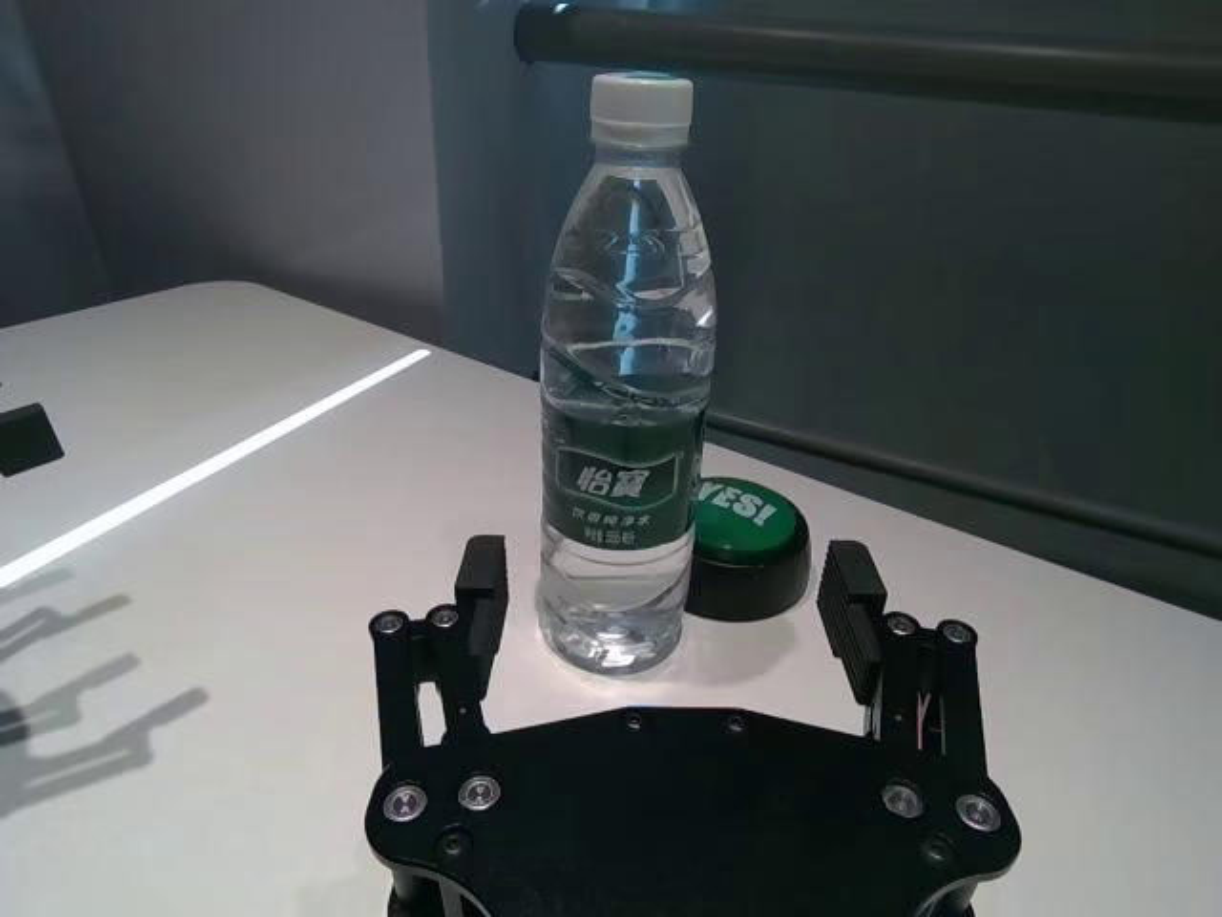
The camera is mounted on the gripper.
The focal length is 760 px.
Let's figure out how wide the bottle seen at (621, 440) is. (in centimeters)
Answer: roughly 6.1 cm
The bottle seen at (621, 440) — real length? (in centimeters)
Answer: roughly 22.7 cm
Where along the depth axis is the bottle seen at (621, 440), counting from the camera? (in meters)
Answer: roughly 0.264 m
